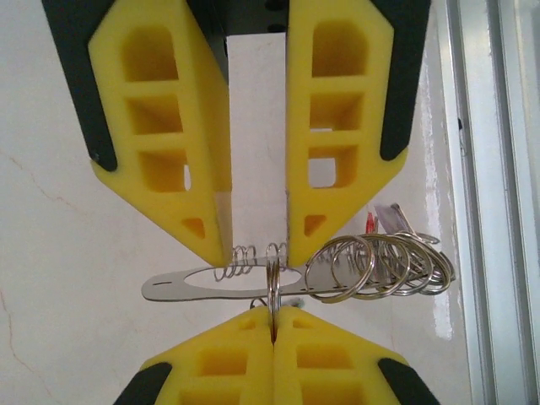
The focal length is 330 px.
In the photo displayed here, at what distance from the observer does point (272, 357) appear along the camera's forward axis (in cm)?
6.5

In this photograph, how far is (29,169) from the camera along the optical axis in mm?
317

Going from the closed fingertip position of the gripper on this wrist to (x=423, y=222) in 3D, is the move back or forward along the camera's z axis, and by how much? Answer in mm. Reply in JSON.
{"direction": "forward", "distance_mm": 173}

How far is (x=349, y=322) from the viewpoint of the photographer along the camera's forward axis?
27.3cm

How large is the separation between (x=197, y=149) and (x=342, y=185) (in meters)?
0.033

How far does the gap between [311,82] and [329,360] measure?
5.9cm

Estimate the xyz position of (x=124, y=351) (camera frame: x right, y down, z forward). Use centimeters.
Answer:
(-13.3, 13.6, 30.0)

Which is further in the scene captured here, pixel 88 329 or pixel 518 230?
pixel 88 329

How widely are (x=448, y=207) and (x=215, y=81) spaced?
0.778 feet

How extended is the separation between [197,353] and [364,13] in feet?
0.238

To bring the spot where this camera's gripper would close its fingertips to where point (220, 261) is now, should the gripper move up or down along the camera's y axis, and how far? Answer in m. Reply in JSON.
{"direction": "up", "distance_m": 0.020}

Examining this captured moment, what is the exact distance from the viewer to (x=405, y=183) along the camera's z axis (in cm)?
26.9

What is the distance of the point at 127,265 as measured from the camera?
301 millimetres

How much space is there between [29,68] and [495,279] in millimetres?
457

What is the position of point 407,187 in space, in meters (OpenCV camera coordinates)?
(0.112, -0.012, 0.269)

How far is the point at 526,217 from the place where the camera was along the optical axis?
0.838 ft

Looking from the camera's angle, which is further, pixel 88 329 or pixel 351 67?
pixel 88 329

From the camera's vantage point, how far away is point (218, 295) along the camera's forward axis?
0.928 feet

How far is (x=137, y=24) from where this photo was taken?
61mm

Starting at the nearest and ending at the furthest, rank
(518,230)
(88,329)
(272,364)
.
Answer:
(272,364) < (518,230) < (88,329)

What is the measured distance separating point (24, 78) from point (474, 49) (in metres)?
0.406

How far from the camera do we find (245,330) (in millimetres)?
77

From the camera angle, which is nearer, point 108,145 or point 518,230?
point 108,145

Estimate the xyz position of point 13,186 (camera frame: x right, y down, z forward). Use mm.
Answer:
(-249, -15, 319)

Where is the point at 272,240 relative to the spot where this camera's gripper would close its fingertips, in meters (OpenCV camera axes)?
(0.001, -0.003, 0.189)

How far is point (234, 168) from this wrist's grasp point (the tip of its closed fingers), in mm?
207

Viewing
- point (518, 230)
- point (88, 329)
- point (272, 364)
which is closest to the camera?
point (272, 364)
